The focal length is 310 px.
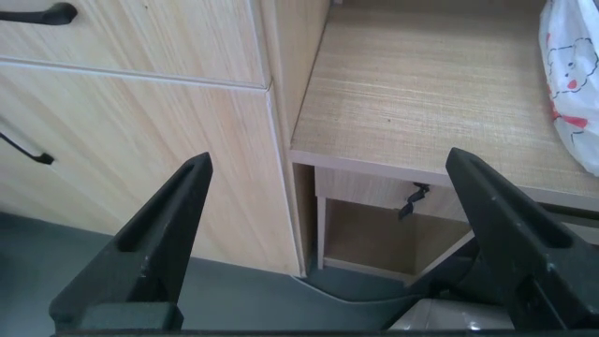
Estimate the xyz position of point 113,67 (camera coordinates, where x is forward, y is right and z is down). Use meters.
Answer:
(0.279, -0.168, -0.098)

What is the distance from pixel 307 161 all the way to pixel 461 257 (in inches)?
31.31

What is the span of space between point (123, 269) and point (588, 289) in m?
0.11

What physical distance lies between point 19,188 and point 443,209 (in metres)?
0.83

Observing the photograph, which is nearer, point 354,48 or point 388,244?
point 354,48

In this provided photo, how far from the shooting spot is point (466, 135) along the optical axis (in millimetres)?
361

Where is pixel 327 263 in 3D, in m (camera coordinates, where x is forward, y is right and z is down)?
(0.887, 0.089, 0.258)

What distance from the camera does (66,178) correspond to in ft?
1.76

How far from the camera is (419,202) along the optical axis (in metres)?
0.42

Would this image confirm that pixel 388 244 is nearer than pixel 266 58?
No

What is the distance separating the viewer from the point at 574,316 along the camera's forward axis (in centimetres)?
6.7

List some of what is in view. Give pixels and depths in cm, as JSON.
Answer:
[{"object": "counter", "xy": [422, 122], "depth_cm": 37.4}]

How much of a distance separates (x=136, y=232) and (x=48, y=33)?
27.4cm

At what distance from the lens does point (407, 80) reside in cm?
41.1

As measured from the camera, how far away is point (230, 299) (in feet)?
2.95

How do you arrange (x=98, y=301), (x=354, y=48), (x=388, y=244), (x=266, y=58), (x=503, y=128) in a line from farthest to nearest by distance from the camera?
(x=388, y=244), (x=354, y=48), (x=503, y=128), (x=266, y=58), (x=98, y=301)

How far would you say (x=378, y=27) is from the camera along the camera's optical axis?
0.47 m

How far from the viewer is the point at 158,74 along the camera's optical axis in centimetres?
27.6
